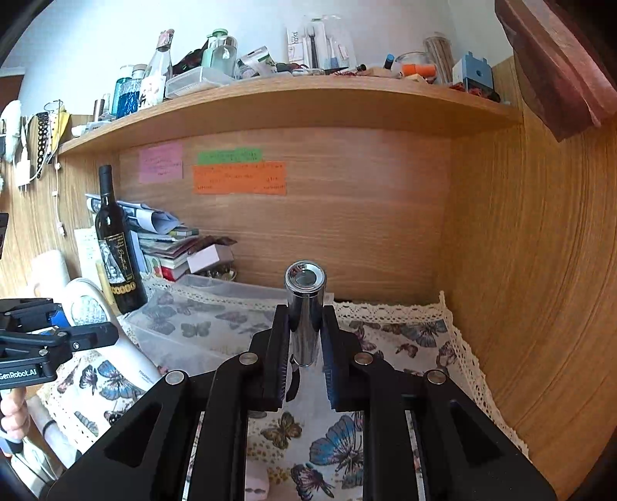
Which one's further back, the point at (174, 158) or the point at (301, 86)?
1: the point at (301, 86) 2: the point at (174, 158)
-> 2
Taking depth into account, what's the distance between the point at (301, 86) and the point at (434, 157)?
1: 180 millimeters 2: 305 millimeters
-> 2
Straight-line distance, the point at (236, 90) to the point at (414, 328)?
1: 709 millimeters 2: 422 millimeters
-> 2
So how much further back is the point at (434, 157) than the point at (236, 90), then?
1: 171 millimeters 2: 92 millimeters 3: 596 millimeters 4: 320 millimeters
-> 1
